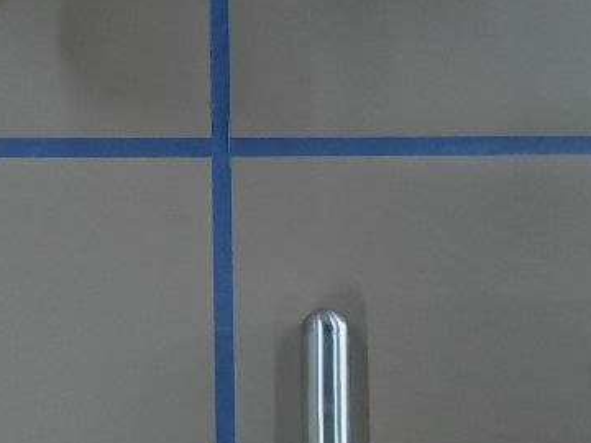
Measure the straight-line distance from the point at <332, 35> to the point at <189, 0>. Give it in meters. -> 0.075
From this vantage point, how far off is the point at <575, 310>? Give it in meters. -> 0.403
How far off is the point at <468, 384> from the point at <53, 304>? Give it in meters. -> 0.217
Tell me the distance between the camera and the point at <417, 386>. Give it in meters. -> 0.392
